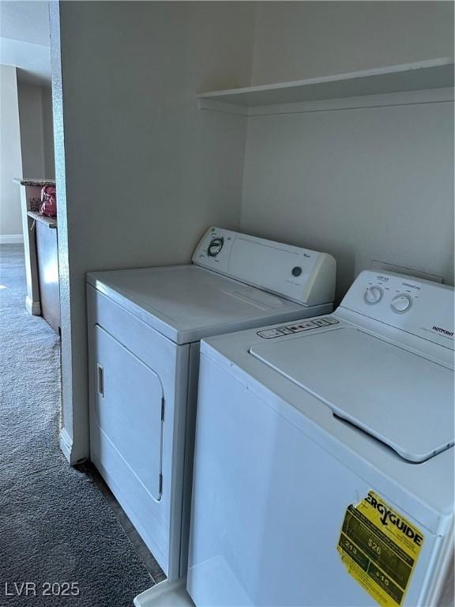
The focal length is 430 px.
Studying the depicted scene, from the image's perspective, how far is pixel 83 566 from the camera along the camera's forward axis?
144 cm

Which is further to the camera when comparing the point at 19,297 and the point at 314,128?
the point at 19,297

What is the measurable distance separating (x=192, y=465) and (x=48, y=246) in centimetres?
229

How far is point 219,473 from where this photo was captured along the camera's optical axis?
3.61 feet

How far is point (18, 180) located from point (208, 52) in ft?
8.08

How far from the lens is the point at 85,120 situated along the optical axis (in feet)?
5.08

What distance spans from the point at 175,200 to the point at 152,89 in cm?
43

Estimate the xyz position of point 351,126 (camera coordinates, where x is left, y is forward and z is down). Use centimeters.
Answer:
(-44, 154, -63)

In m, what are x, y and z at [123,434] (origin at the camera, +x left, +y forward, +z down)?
(0.37, 1.55, 0.47)

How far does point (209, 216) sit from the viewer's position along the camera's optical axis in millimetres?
1973

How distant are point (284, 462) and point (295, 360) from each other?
0.26 meters

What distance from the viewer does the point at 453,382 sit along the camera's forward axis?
1002 millimetres

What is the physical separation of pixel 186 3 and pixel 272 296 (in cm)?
117

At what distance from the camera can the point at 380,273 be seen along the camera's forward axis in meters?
1.33

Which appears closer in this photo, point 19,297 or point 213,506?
point 213,506

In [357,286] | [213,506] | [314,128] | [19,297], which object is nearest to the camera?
[213,506]

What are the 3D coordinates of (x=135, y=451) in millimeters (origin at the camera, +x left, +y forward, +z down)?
(316, 1487, 509)

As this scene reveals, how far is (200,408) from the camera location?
45.8 inches

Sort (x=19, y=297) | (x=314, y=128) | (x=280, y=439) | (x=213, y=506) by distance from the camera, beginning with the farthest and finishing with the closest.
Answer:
(x=19, y=297)
(x=314, y=128)
(x=213, y=506)
(x=280, y=439)

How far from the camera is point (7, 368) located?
266 centimetres

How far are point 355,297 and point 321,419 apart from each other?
0.64 meters

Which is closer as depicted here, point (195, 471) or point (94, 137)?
point (195, 471)

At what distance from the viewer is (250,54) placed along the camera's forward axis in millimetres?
1918
